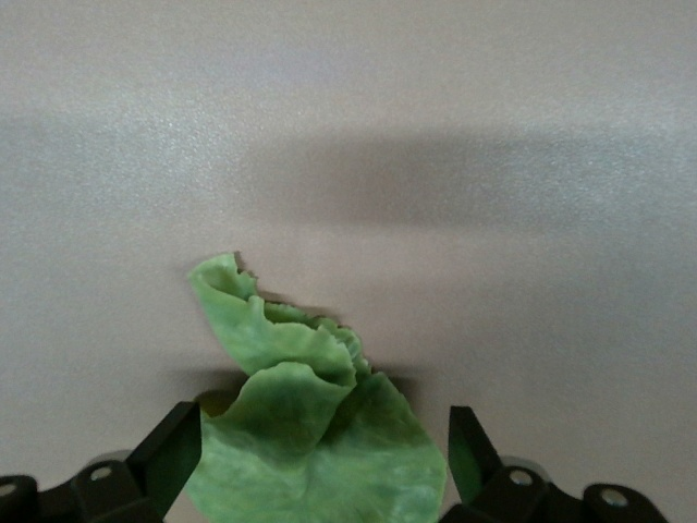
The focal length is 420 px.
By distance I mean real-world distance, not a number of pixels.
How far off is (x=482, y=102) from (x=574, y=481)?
0.156 metres

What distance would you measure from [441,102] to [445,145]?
0.045ft

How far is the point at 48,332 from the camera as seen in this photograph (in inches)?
6.15

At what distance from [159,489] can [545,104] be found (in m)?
0.170

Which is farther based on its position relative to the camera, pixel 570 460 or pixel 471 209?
pixel 570 460

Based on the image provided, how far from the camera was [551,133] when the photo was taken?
143 millimetres

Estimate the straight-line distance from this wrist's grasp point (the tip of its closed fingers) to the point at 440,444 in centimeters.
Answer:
4.8

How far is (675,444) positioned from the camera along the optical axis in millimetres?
171

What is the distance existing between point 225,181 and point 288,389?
7.5 centimetres

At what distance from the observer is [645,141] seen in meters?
0.144

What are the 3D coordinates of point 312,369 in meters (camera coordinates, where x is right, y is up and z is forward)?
(-0.014, -0.036, 0.146)

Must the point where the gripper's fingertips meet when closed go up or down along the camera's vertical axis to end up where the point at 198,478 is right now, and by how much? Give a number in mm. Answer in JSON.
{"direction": "down", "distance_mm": 23}

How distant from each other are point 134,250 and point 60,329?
4.3 centimetres

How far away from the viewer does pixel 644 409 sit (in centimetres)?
16.7

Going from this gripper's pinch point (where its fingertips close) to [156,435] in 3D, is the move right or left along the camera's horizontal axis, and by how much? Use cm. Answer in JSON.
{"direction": "left", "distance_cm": 5.0}

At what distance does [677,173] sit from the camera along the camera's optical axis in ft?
0.480

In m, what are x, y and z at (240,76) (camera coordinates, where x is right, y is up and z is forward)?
(-0.037, 0.062, 0.137)

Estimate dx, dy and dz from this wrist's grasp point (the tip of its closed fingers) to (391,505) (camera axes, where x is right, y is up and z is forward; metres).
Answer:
(0.026, -0.035, 0.007)

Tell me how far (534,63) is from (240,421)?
6.26 inches

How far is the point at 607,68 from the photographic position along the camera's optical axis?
0.454ft

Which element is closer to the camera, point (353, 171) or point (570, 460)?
point (353, 171)

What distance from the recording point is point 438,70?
0.452 feet

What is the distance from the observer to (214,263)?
149 millimetres

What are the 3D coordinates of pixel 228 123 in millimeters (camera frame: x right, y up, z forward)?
(-41, 48, 140)
